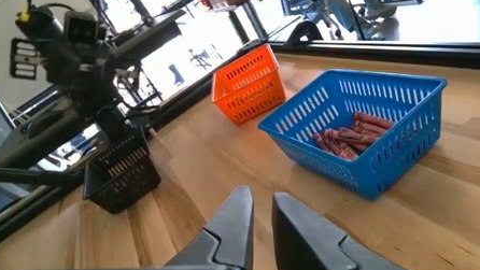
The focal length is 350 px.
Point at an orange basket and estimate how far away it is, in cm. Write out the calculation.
Location: (248, 91)
Endpoints: (215, 103), (278, 71)
Size in pixels = sqrt((278 - 215)^2 + (103 - 71)^2) = 71 px
True size: about 10.3 cm
Distance = focal length * true size / size in pixels = 350 * 10.3 / 71 = 50.8 cm
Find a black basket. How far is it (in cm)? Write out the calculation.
Location: (121, 175)
Endpoints: (88, 199), (149, 153)
Size in pixels = sqrt((149 - 88)^2 + (199 - 153)^2) = 76 px
True size: about 10.4 cm
Distance = focal length * true size / size in pixels = 350 * 10.4 / 76 = 47.9 cm
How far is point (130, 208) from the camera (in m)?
0.511
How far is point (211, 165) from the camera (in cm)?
49.3
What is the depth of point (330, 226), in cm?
8.0
